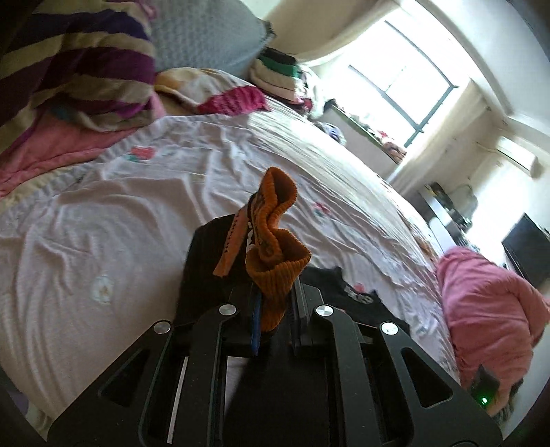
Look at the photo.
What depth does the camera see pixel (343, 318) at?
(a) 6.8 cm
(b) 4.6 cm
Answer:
a
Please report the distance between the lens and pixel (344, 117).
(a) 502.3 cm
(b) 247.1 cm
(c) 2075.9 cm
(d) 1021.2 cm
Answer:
b
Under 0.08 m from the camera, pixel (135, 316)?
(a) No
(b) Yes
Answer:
a
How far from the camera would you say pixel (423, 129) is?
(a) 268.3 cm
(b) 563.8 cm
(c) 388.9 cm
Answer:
a
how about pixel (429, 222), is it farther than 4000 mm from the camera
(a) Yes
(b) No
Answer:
b
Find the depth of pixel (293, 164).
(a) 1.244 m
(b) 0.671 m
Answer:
b
